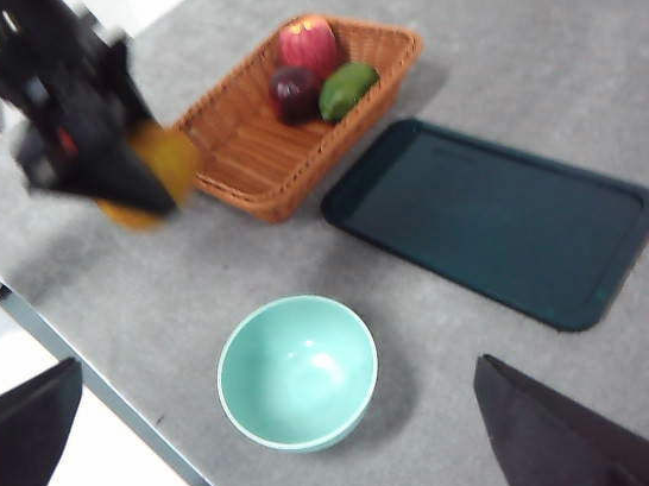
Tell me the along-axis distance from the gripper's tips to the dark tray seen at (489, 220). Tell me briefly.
14.2 inches forward.

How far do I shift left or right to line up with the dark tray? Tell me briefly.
Approximately 7.6 inches right.

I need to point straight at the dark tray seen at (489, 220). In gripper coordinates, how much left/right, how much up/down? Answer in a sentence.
Move 7.6 inches right and 3.4 inches down.

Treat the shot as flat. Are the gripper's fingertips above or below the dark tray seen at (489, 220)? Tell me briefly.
The gripper's fingertips appear below the dark tray seen at (489, 220) in the shot.

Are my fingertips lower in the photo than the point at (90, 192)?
Yes.

